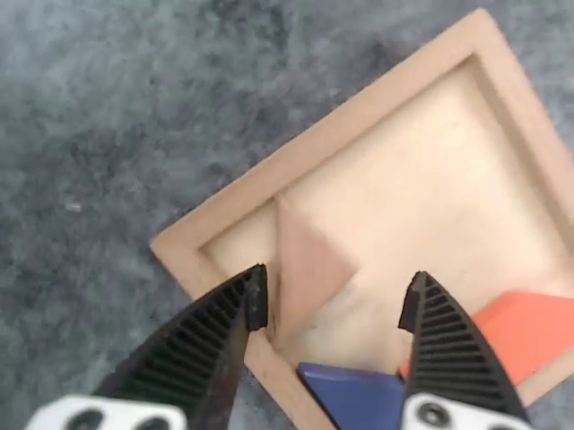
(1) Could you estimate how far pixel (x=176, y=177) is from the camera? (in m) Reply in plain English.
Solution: About 0.125 m from the camera.
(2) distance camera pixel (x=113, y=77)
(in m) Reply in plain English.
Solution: About 0.119 m.
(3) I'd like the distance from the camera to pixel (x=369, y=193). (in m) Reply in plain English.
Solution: It's 0.133 m away.
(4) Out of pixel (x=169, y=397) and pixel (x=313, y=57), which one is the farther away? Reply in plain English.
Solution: Pixel (x=313, y=57) is more distant.
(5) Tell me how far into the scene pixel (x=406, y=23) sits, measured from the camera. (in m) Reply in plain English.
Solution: 0.128 m from the camera.
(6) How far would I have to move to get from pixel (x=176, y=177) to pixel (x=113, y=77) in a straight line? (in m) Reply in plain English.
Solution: Best guess: 0.034 m.
